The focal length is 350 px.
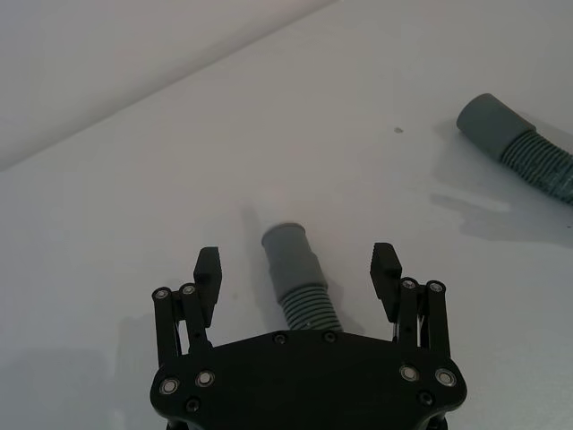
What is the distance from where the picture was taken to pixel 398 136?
0.27 meters

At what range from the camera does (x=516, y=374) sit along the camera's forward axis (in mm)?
172

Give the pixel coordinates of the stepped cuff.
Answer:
(288, 255)

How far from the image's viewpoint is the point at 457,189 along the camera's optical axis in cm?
23.4

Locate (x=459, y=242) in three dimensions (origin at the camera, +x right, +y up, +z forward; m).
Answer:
(0.105, -0.016, 0.212)

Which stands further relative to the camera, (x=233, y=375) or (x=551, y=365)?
(x=551, y=365)

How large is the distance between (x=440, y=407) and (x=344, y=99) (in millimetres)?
252

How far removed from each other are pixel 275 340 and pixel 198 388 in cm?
2.6

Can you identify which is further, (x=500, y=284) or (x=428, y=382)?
(x=500, y=284)

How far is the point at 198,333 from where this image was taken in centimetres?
12.7

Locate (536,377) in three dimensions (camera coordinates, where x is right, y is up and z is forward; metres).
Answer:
(0.122, -0.078, 0.170)

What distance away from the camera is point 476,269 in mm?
202

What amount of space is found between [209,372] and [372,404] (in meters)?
0.05

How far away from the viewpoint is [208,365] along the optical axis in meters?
0.10

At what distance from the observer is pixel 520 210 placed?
0.715 feet

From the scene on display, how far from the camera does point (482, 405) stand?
0.17 meters

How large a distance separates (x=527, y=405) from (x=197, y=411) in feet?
0.52
